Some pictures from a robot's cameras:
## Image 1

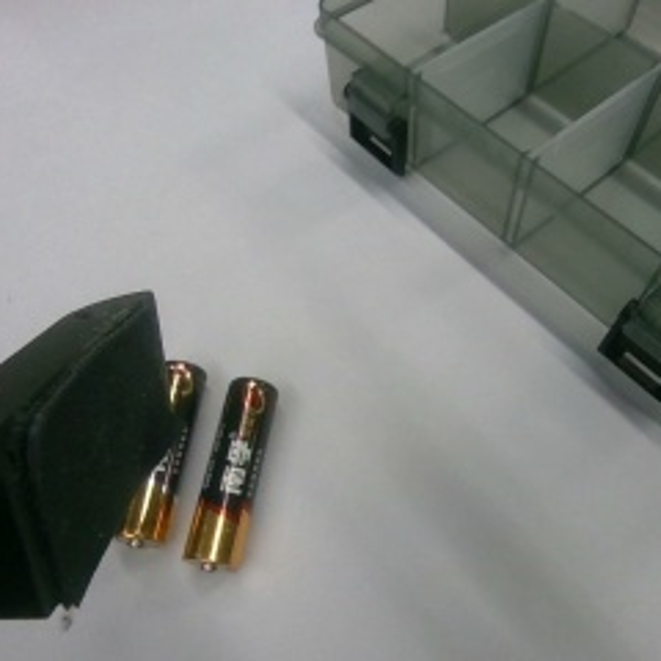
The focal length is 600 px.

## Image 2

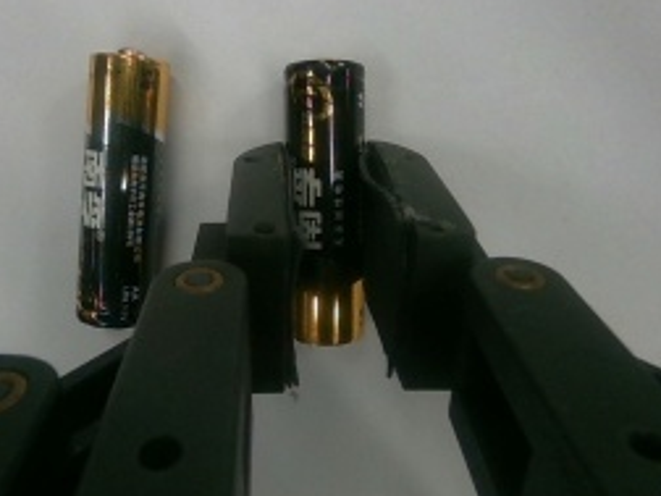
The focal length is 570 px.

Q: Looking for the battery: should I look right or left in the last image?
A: left
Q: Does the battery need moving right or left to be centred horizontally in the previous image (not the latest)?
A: right
